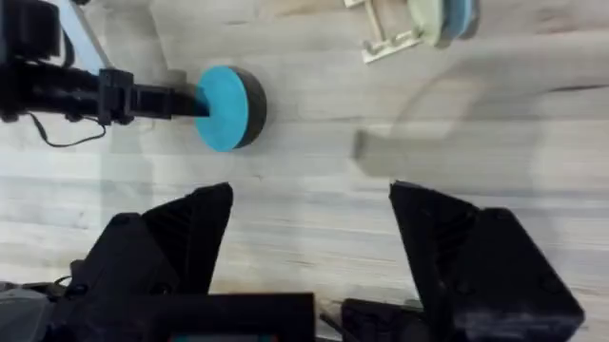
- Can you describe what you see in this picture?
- A pale wood-grain surface is seen from above, with black gripper fingers at the bottom, another black arm touching a blue disc at the upper left, and part of a cream-coloured rack holding round pieces at the top.
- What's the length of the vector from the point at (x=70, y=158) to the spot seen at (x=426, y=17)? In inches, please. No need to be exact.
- Approximately 24 inches.
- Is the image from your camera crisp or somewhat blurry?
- Somewhat blurry
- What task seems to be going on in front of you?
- A black robot arm seems to be handling a round blue disc near a small rack.
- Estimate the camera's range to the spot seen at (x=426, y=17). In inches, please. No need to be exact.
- 13 inches from the camera.
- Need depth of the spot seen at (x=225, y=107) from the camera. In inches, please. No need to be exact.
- Close to 18 inches.
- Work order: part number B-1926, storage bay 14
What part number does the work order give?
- B-1926
